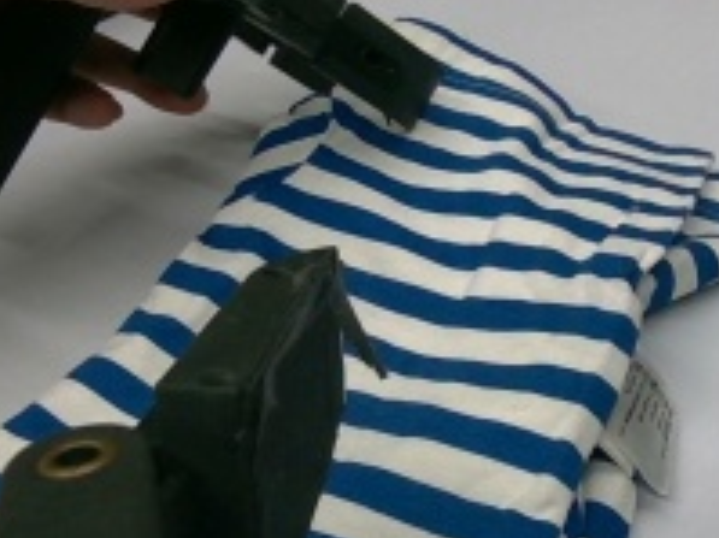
Query: Give a pixel on the small white label, and its distance along the optical axis in centimetres.
Result: <644, 427>, 18 centimeters
Query: Tell me the distance from the camera to the point at <453, 70>. Measure in centimetres. A rough figure will do. Leave out the unit.
Result: 28
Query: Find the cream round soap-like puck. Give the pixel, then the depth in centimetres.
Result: Not visible
